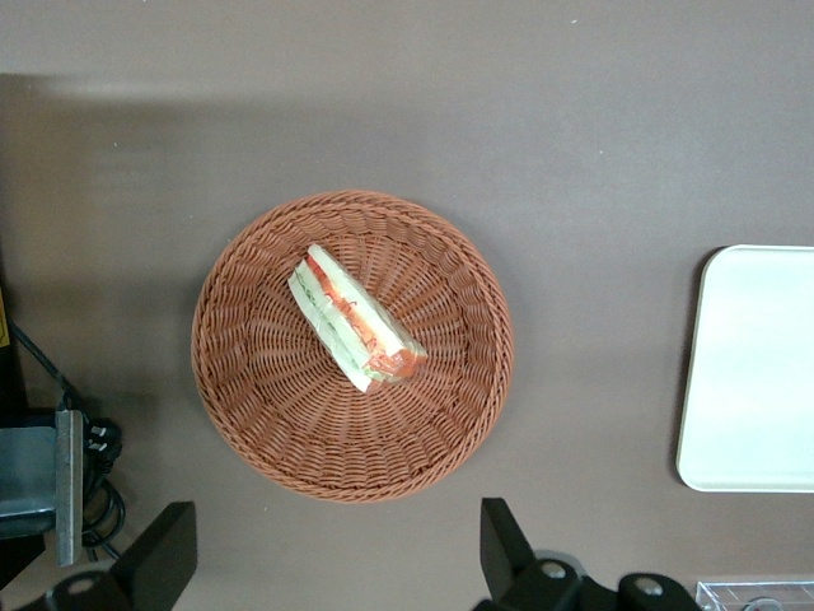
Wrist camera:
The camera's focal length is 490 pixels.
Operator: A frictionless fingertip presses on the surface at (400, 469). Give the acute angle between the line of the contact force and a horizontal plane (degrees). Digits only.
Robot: 30
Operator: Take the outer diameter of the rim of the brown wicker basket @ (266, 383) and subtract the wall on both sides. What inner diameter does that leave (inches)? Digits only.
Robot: 10.7
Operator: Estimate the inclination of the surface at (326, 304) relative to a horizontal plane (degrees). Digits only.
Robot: 47
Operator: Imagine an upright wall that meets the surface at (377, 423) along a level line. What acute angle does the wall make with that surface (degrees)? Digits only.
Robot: 86
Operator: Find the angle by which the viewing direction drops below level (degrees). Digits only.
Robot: 80
